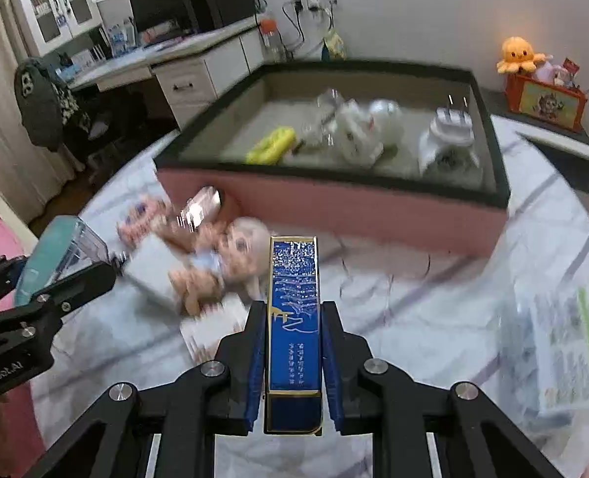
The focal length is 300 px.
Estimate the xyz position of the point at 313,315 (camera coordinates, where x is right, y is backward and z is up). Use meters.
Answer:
(0.007, -0.104, -0.027)

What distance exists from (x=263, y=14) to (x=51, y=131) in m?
1.279

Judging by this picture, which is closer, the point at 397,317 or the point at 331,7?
the point at 397,317

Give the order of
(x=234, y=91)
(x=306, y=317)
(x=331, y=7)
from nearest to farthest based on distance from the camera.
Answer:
(x=306, y=317) → (x=234, y=91) → (x=331, y=7)

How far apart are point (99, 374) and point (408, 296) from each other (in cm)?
22.5

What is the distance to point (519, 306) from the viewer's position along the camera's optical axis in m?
0.154

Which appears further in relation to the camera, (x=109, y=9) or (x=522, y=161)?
(x=109, y=9)

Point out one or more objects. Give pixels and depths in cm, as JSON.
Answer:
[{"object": "slim blue gold-edged box", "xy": [294, 332], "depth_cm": 10.0}, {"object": "pink black-rimmed tray", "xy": [346, 204], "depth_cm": 20.1}]

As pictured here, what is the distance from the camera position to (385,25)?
40.94 inches

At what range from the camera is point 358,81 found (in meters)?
0.346

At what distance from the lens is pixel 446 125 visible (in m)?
0.206

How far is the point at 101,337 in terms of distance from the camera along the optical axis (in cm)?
19.4

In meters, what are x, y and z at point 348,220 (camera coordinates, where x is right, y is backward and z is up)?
(0.038, -0.212, 0.013)

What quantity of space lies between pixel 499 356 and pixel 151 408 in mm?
177

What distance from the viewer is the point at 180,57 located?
3.261 feet

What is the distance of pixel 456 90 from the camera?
0.297 m

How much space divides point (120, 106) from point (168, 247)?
73.52 inches

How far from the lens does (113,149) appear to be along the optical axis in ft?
5.566
